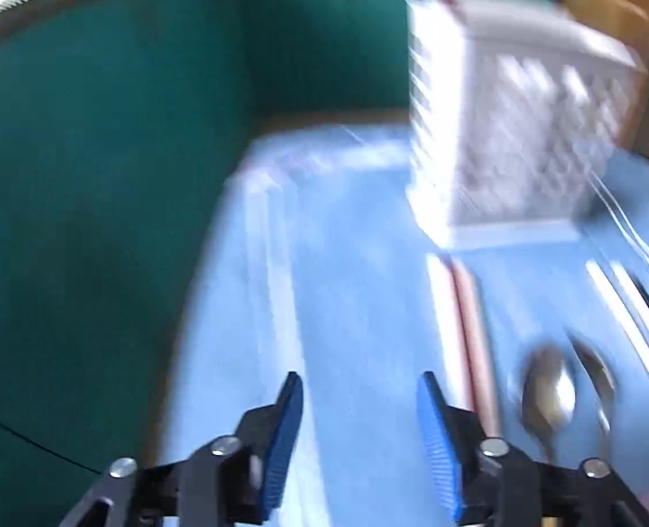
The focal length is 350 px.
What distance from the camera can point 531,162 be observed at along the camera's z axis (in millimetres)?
189

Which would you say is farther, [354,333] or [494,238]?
[494,238]

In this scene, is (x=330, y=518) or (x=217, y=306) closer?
(x=330, y=518)

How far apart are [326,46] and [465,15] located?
1297 mm

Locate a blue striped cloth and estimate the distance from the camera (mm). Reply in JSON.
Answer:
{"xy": [358, 328], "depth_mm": 209}

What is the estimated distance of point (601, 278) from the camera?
8.16 inches

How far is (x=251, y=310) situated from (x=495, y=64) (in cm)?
20.5

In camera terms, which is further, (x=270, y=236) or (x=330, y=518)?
(x=270, y=236)

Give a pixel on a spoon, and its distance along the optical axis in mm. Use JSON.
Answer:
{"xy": [547, 392], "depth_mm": 152}

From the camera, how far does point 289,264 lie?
248mm

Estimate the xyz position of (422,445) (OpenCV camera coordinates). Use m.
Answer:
(0.048, 0.092, 0.156)

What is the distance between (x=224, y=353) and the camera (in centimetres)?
20.6

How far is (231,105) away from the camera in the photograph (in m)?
1.138

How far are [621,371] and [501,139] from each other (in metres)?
0.168

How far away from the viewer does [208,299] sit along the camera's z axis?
237 millimetres

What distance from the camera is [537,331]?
190 millimetres

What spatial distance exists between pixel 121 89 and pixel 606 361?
2.652ft

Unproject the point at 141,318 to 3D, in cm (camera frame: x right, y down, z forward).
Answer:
(-38.2, 10.7, 65.6)

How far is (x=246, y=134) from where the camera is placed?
1.330 meters

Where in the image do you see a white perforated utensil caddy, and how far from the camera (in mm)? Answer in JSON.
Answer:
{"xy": [507, 117], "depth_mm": 166}
